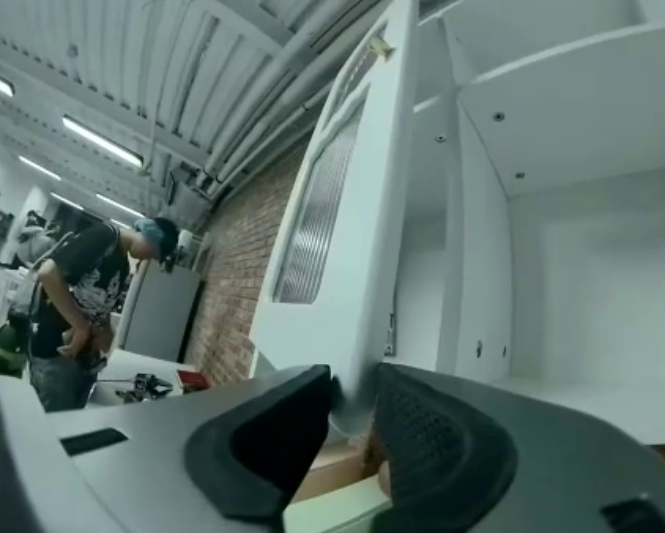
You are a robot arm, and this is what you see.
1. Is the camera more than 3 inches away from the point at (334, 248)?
Yes.
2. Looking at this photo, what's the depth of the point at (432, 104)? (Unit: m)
0.238
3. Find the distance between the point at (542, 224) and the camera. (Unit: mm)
295
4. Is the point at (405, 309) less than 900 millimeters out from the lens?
Yes.
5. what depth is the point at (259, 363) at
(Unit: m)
0.349
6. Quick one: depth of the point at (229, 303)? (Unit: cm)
146.8
